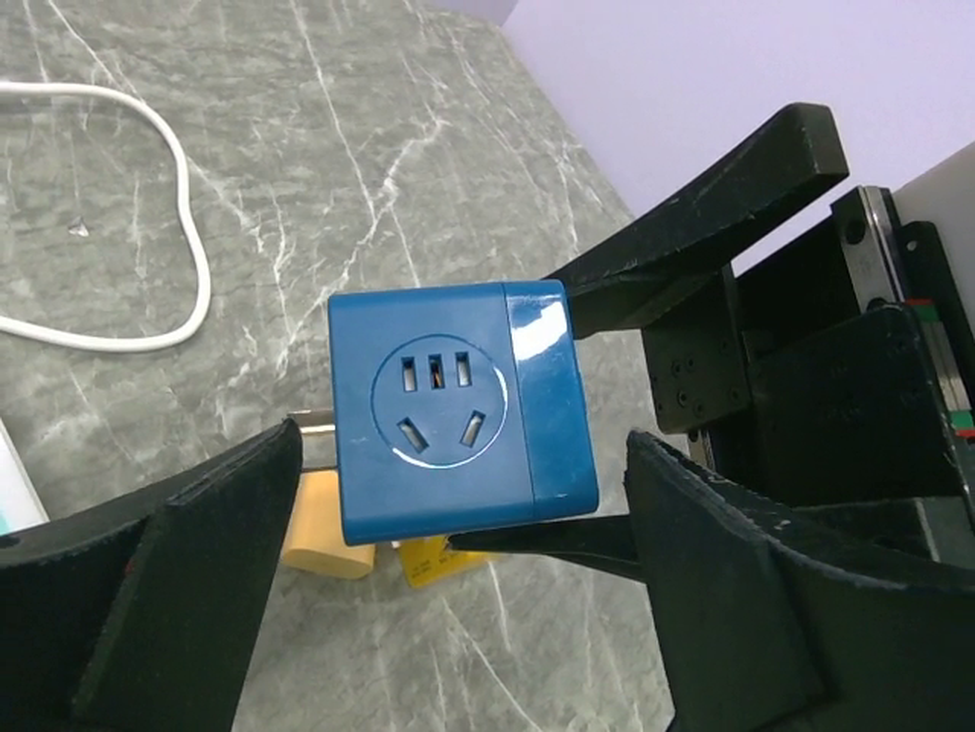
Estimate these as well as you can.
Check whether the width of the blue cube plug is under 100 mm.
A: No B: Yes
B
Compute the depth of the blue cube plug in camera coordinates.
A: 78 mm B: 136 mm
B
